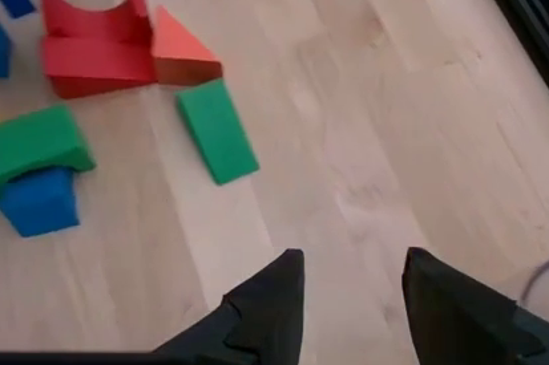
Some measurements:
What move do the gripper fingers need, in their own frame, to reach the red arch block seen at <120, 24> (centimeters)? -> Left by 14.3 cm; up by 5.9 cm; forward by 20.5 cm
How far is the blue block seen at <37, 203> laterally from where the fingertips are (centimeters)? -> Left by 15.8 cm
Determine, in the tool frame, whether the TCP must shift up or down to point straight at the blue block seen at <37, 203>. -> Down
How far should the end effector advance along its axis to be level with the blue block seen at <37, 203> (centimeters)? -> 11.0 cm
